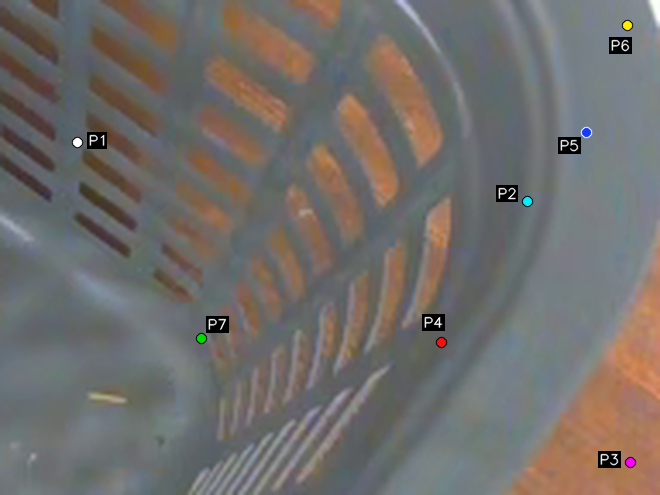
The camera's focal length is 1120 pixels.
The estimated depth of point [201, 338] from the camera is 42.0 centimeters.
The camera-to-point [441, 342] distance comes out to 17.4 centimeters.
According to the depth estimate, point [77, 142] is 36.0 centimeters from the camera.
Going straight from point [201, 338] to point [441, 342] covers 25.6 centimeters.
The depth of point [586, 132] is 17.9 centimeters.
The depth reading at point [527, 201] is 17.7 centimeters.
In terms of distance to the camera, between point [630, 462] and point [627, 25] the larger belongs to point [630, 462].
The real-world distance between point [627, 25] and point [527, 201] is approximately 3.3 centimeters.
